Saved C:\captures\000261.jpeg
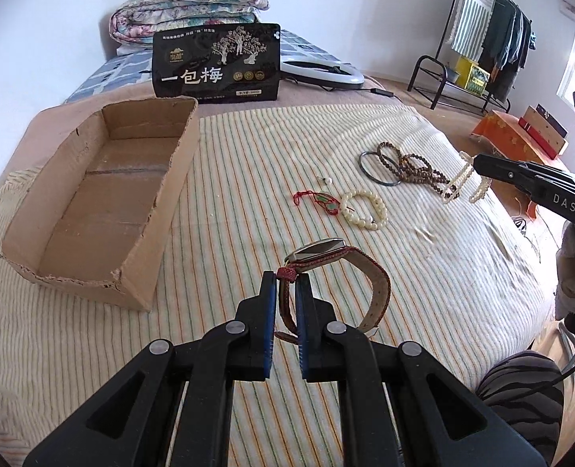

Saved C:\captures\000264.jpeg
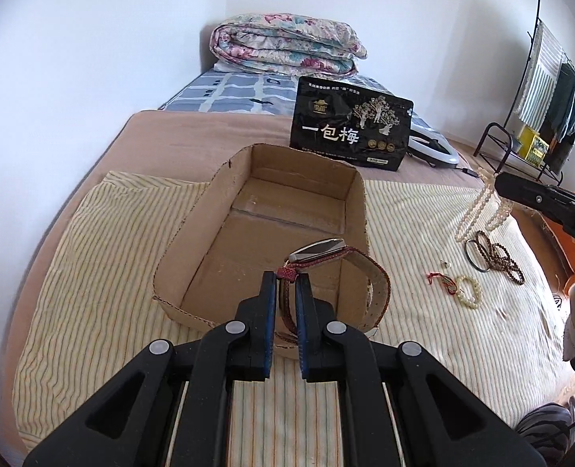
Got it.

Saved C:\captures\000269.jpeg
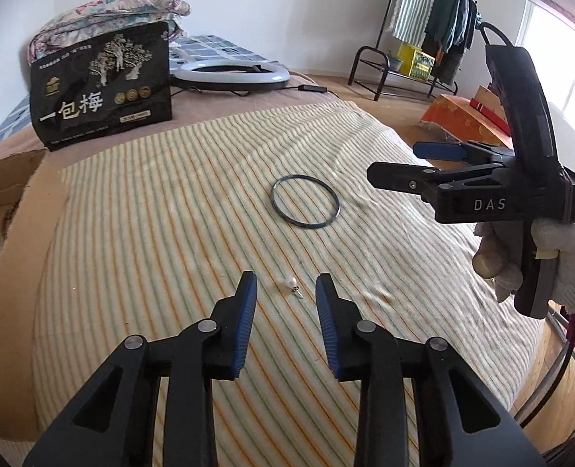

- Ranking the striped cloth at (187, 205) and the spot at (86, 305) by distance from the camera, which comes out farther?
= striped cloth at (187, 205)
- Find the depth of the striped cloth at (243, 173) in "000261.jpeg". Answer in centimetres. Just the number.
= 27.9
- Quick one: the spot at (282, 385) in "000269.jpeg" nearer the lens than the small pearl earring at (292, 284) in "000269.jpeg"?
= yes
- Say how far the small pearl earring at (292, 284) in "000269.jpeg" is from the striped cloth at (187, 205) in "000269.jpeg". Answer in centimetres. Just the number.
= 11.5
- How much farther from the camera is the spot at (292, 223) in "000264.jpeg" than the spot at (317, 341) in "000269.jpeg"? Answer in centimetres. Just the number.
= 16.2
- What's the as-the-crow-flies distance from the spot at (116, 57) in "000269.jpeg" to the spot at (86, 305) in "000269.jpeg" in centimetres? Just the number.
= 31.2
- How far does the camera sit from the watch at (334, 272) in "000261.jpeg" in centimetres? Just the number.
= 22.1
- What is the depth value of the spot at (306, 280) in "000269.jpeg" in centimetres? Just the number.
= 18.6
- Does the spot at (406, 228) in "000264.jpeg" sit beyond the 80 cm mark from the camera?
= no
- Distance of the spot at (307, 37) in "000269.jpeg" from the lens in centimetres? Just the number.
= 141.5
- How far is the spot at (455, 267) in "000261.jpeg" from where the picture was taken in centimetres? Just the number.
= 23.9
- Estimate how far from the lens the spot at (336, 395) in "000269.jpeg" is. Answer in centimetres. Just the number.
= 13.3
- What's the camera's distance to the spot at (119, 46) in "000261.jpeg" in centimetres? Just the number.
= 70.8
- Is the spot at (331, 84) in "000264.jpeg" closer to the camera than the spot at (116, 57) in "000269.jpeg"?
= no
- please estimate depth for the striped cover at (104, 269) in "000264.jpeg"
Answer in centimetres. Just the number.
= 23.0
